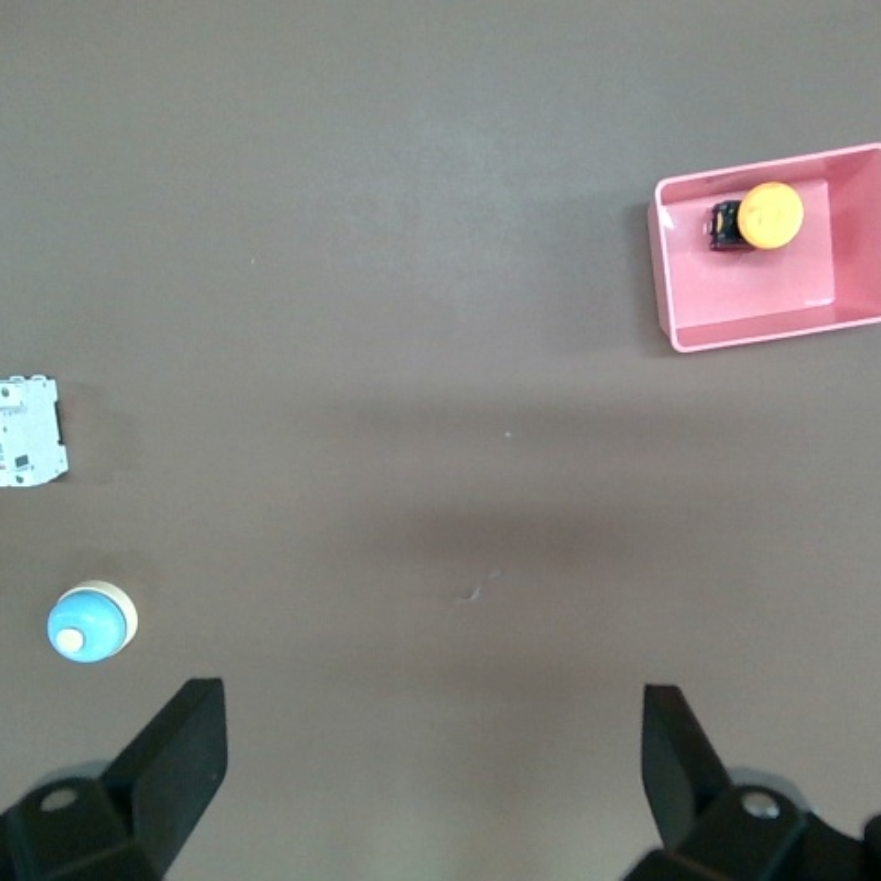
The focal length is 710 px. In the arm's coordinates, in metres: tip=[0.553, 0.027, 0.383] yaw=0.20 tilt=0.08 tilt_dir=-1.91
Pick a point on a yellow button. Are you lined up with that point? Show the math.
Yellow button: at (769, 215)
Going straight down, the gripper lands at: (488, 428)
Offset right in the image ~ 0.174 m
Offset up in the image ~ 0.144 m
Image right, in the arm's axes = (cos(yaw), sin(yaw)) = (cos(0.20), sin(0.20)) = (0.980, 0.199)
Image up, in the arm's axes = (-sin(yaw), cos(yaw)) = (-0.199, 0.980)
Move = offset right * image right + offset up * image up = 0.174 * (0.980, 0.199) + 0.144 * (-0.199, 0.980) = (0.142, 0.176) m
New position = tip + move = (0.553, 0.027) + (0.142, 0.176) = (0.695, 0.203) m
Distance to move = sqrt(0.142**2 + 0.176**2) = 0.226 m
Lined up (within 0.02 m)? 0.226 >= 0.02, so no
